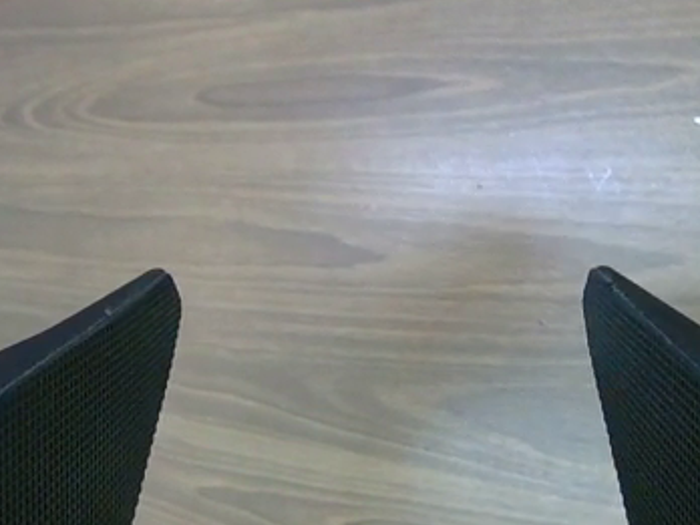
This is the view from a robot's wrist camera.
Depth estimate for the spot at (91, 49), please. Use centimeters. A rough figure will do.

49

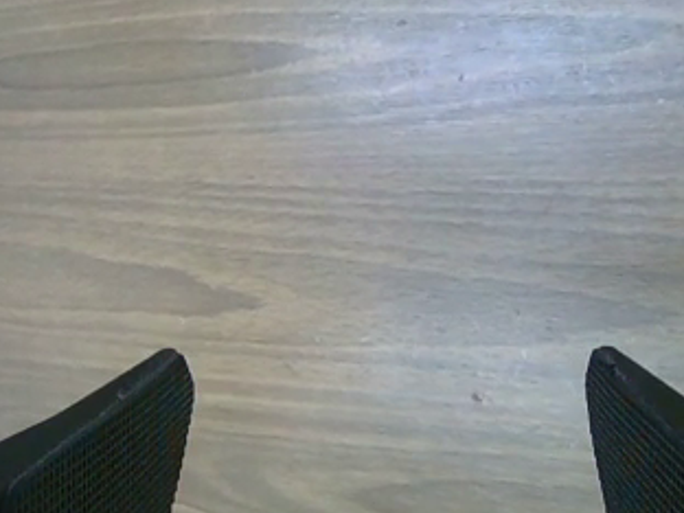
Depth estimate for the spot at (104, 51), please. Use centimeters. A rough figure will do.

31

